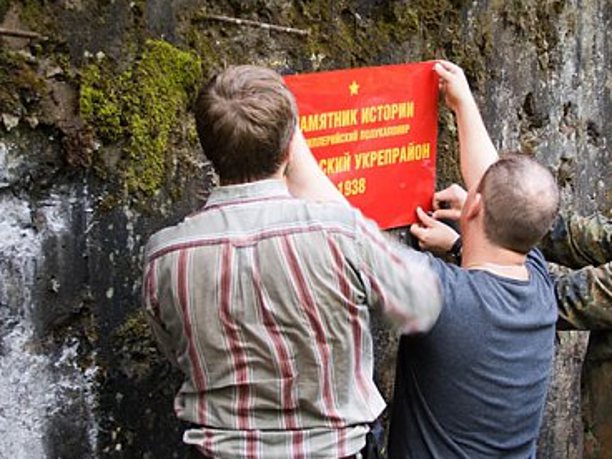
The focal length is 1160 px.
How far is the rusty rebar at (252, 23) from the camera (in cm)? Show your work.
Edge pixels: (196, 15), (309, 33)
Real span ≈ 30.0 cm
Apparent span = sqrt((309 - 196)^2 + (33 - 15)^2) = 114 px
Distance from the camera = focal length * real span / apparent span = 1160 * 30.0 / 114 = 305.3 cm
